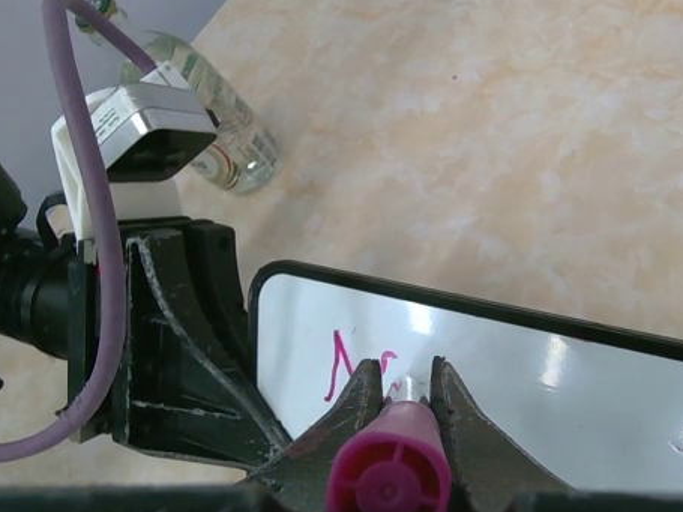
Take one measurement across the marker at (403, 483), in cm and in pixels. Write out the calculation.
Actual span ≈ 1.5 cm
Opposite edges: (327, 483), (451, 483)
Span in pixels = 451 - 327 = 124 px
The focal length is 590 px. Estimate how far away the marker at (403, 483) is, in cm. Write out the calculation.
Distance from the camera = focal length * actual span / span in pixels = 590 * 1.5 / 124 = 7.1 cm
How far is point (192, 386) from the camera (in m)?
0.261
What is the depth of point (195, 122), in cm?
25.4
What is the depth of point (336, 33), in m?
0.540
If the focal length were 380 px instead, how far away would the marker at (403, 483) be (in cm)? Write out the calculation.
Distance from the camera = focal length * actual span / span in pixels = 380 * 1.5 / 124 = 4.6 cm
